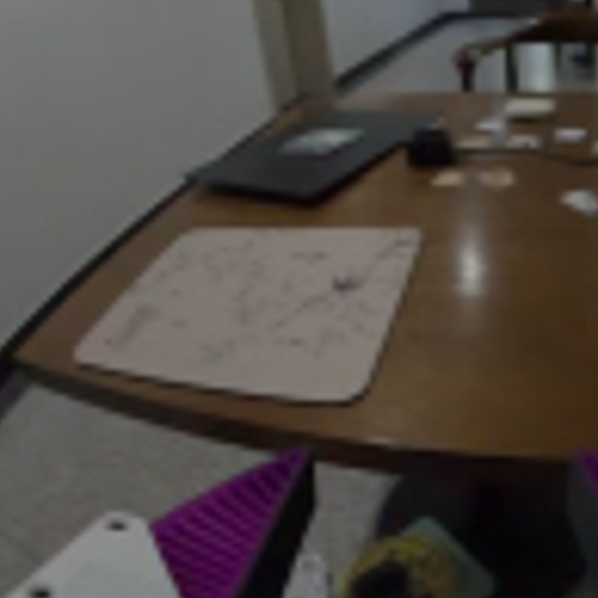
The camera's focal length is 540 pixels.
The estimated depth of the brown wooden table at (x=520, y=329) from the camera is 336 millimeters.
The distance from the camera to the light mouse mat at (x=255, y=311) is 428 millimeters.
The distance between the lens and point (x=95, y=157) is 2165 millimeters.
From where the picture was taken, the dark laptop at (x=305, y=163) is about 648 millimeters away.
